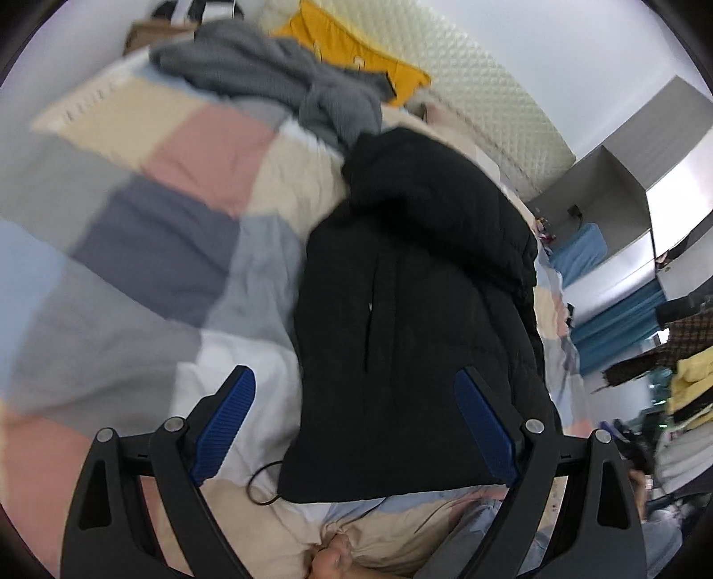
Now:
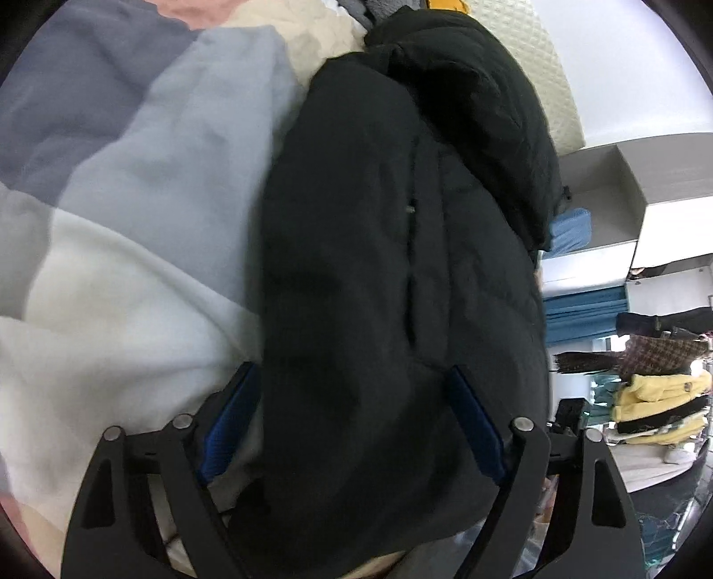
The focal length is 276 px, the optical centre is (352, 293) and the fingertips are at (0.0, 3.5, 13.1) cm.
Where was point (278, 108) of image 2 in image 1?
[293, 267]
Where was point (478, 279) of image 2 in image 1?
[415, 334]
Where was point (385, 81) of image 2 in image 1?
[345, 230]
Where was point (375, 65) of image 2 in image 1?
[341, 216]
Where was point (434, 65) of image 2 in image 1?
[376, 202]
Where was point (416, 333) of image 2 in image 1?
[367, 380]
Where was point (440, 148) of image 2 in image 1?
[399, 254]
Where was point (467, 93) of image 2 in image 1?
[404, 210]
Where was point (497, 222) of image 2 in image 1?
[448, 287]
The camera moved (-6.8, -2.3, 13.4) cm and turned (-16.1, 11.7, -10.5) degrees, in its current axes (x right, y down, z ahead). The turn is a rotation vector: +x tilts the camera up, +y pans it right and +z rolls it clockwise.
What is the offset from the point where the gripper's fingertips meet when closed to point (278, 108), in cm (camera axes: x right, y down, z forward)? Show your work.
In image 1: (293, 267)
Lens distortion: too large to triangulate
Depth ≈ 11.6 cm
Right of the camera ≈ -3.9 cm
Down from the camera ≈ -9.6 cm
Offset = (right, down, depth) − fingertips = (-3.9, -9.6, 11.6) − (0.0, 3.5, 13.1) = (-3.9, -13.1, -1.5) cm
Is that point where the fingertips would close? no
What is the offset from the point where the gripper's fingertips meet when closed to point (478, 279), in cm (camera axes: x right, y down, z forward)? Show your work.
In image 1: (415, 334)
Lens distortion: small
Without the rotation = (415, 334) rotated by (16.1, -11.7, 10.5) degrees = (356, 261)
Disparity in x = 356 − 478 = -122 px
Pixels from centre = 356 − 352 = 4 px
Depth = (focal length × move right − pixels from centre × move ahead) / disparity = (276 × (-6.8) − 4 × 13.4) / (-122) = (-1876.8 − 53.6) / (-122) = -1930.4 / (-122) = 15.8 cm
Right of the camera ≈ 7.8 cm
Down from the camera ≈ -0.9 cm
Offset = (right, down, depth) − fingertips = (7.8, -0.9, 15.8) − (0.0, 3.5, 13.1) = (7.8, -4.4, 2.7) cm
Is that point where the fingertips would close? no
